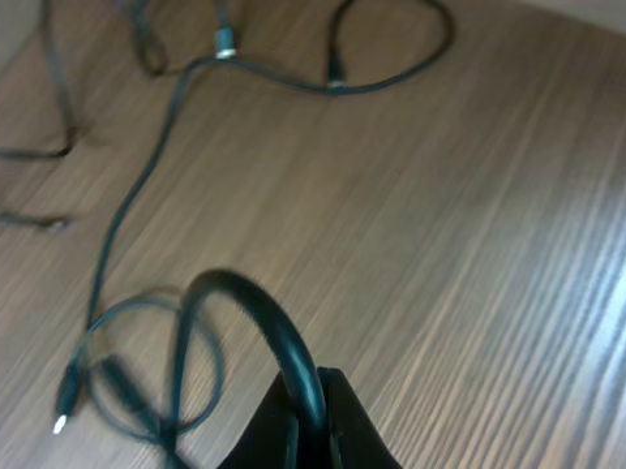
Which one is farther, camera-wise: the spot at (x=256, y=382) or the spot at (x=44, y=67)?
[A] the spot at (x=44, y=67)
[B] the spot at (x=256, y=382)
[A]

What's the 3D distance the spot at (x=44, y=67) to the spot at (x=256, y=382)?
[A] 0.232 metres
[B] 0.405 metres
[B]

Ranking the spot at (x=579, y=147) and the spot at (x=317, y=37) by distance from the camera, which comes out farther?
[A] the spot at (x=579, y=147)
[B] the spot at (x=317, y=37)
[B]

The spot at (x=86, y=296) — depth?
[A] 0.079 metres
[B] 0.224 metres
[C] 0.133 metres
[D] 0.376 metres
[D]

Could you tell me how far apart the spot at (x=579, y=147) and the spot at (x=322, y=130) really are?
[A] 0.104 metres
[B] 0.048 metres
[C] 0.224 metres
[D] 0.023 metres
[C]

